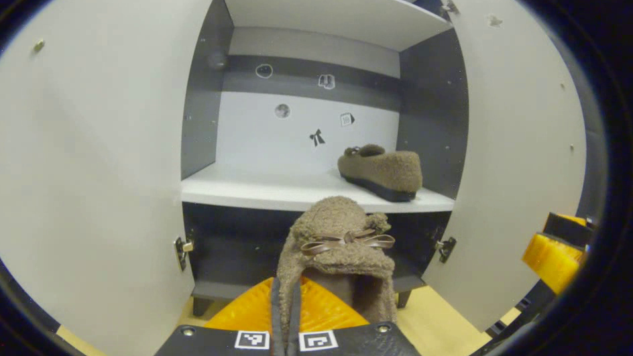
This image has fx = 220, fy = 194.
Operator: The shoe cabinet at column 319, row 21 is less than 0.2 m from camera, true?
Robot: Nope.
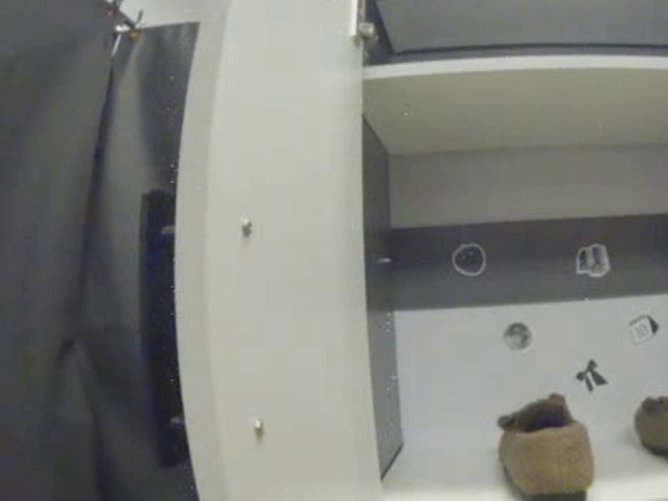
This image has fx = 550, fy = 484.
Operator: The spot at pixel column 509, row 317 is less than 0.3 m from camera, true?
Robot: Nope.
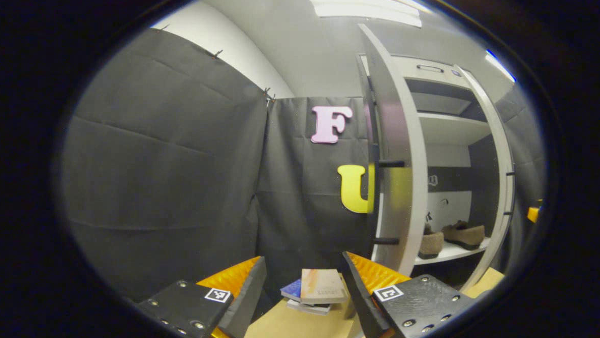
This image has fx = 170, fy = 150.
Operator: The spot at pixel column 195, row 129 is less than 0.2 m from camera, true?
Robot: Nope.
